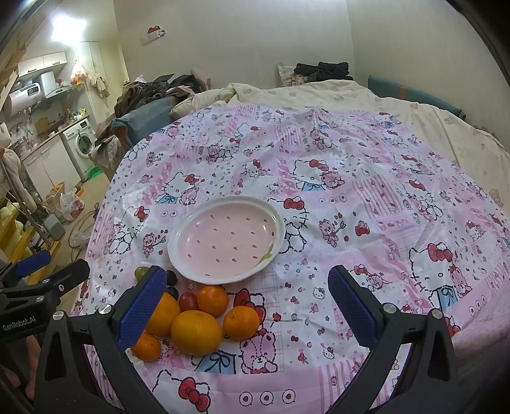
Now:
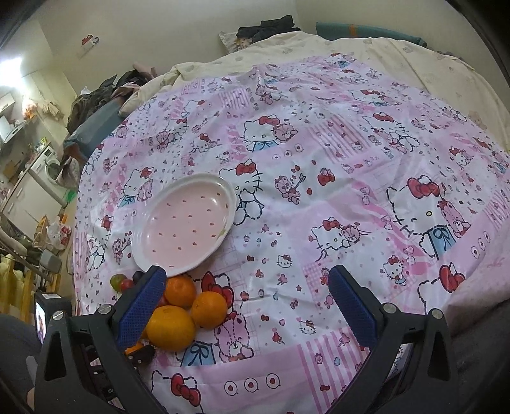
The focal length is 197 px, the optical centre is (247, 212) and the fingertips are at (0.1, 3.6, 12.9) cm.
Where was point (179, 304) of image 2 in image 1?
[210, 312]
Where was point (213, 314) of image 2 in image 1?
[246, 327]
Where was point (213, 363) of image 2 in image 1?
[233, 373]
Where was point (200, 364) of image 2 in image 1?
[218, 372]
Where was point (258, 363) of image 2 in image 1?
[279, 378]
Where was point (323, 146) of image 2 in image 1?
[364, 201]
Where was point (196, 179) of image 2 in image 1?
[245, 201]
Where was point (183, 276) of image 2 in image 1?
[220, 287]
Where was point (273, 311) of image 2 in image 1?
[302, 334]
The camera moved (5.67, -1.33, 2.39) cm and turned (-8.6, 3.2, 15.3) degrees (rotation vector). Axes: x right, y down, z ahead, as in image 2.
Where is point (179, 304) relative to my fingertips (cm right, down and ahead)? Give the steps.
Same point in image 1: (210, 312)
Lens distortion: too large to triangulate
Depth ≈ 22.0 cm
Right of the camera ≈ -8.6 cm
Down from the camera ≈ 11.8 cm
Offset = (right, down, depth) − fingertips = (-8.6, 11.8, 22.0) − (0.1, 3.6, 12.9) = (-8.7, 8.2, 9.1) cm
Is that point where the fingertips would close? no
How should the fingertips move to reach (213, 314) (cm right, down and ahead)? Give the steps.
Same point in image 1: (246, 327)
Lens distortion: too large to triangulate
Depth ≈ 19.2 cm
Right of the camera ≈ -3.7 cm
Down from the camera ≈ 11.2 cm
Offset = (right, down, depth) − fingertips = (-3.7, 11.2, 19.2) − (0.1, 3.6, 12.9) = (-3.8, 7.6, 6.3) cm
Is that point where the fingertips would close? no
